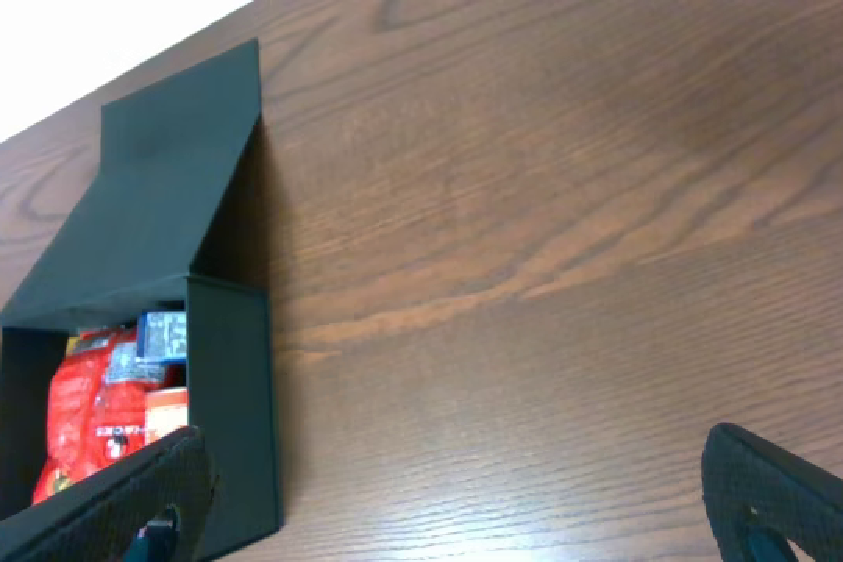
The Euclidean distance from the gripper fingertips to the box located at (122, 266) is 0.372 meters.
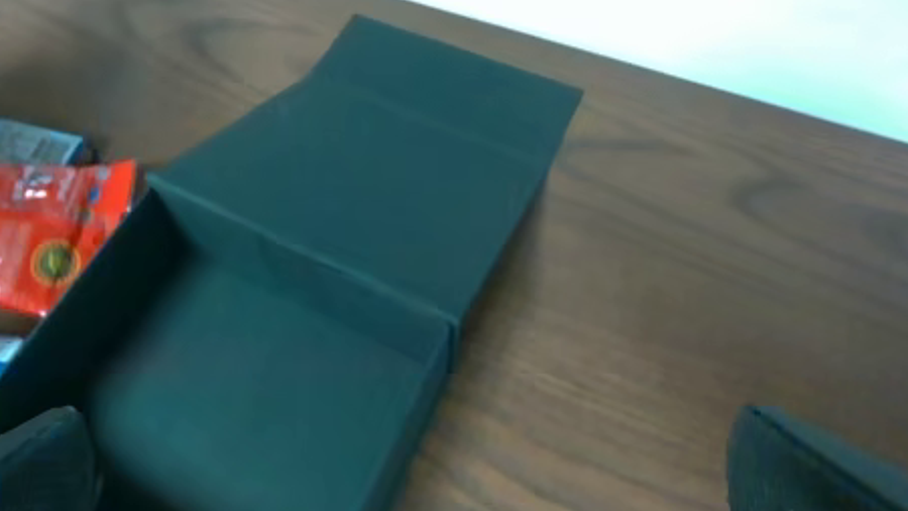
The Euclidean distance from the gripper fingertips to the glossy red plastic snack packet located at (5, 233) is 0.405 meters.
